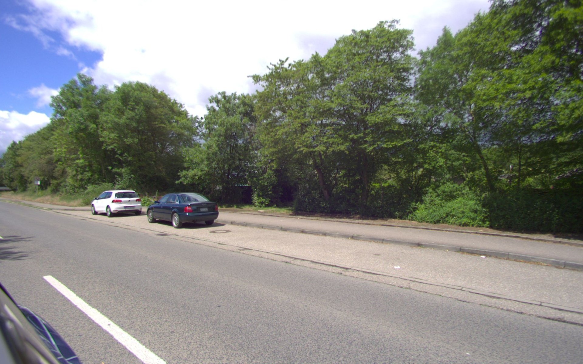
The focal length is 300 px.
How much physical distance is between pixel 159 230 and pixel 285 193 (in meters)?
18.7

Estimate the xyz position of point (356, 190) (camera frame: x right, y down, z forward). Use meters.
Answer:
(4.66, 0.61, 20.31)

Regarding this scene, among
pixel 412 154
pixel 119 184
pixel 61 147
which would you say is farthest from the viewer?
pixel 61 147

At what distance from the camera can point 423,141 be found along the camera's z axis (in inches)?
772

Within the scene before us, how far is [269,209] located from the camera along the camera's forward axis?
26609 mm

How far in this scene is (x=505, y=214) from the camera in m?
14.1

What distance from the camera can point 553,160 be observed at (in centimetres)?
1480

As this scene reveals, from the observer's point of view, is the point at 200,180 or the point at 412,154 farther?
the point at 200,180

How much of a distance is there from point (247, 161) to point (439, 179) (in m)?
17.2

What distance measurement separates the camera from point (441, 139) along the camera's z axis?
59.8ft

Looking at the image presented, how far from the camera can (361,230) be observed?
10.2 meters

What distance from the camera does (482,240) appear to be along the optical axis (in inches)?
327

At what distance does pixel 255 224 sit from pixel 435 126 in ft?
46.5

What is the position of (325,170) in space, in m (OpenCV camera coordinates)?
(3.00, -0.79, 23.89)

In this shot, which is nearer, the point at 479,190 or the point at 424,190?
the point at 479,190

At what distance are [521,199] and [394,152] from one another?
21.9 feet

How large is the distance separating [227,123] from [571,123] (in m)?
21.4

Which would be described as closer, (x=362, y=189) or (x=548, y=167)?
(x=548, y=167)

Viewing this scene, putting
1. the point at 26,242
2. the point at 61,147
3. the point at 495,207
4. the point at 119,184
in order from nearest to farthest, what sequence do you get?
the point at 26,242 → the point at 495,207 → the point at 119,184 → the point at 61,147

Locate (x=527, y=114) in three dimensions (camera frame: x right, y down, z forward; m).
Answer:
(8.83, -2.38, 11.14)

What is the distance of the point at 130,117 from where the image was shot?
26.5 m

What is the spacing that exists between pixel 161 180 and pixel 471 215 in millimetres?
26530

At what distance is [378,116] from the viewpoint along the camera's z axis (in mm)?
16383
